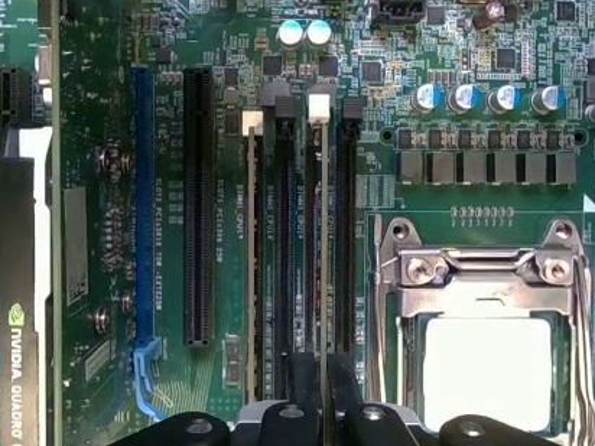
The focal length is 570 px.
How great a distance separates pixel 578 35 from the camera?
19.5 centimetres

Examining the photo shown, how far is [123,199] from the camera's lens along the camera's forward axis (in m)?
0.165

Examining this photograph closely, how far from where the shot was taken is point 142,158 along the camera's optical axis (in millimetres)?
187

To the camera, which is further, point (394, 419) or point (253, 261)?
point (253, 261)

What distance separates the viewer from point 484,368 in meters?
0.192

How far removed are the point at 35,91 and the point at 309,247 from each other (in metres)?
0.107

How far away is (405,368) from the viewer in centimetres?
19.3

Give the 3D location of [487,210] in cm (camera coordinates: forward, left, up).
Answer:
(19.5, -6.4, 0.5)

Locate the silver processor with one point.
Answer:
(487,370)

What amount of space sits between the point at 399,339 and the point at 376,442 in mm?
92

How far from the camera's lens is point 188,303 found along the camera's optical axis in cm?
19.0

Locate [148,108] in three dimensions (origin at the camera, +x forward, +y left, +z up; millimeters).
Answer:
(187, 50, 38)

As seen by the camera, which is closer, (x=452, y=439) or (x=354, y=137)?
(x=452, y=439)

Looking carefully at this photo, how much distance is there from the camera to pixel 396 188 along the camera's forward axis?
194 millimetres

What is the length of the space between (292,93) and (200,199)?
0.047m

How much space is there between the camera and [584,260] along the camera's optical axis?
198mm

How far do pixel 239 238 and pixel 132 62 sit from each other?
0.066 m

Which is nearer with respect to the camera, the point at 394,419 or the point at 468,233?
the point at 394,419
